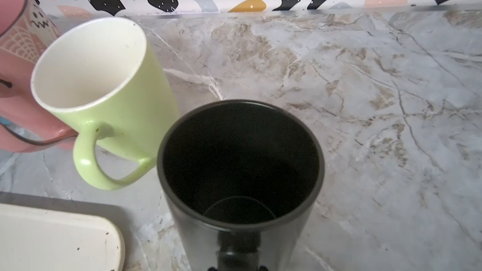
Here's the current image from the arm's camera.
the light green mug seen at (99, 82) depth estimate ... 7 inches
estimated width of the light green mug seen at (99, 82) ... 3 inches
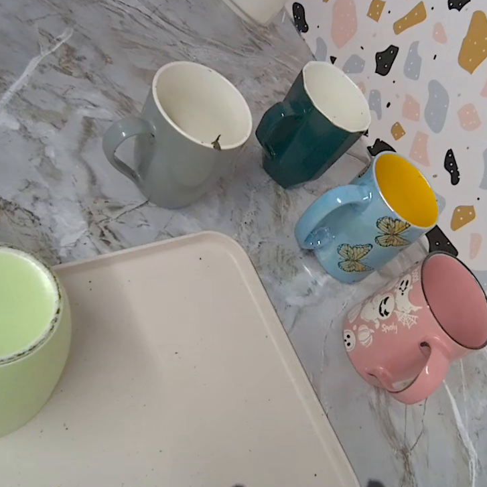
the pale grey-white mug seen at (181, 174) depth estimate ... 14 inches
